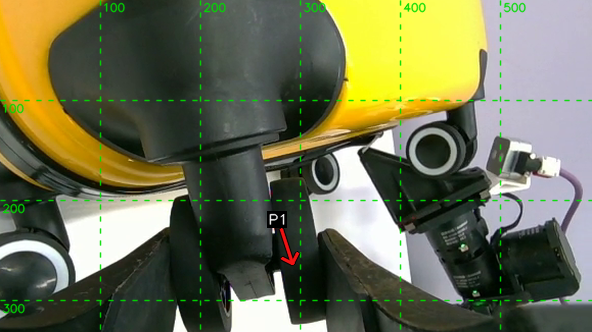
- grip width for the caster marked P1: 1.3 cm
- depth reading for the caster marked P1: 12.3 cm
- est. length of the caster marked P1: 4.7 cm
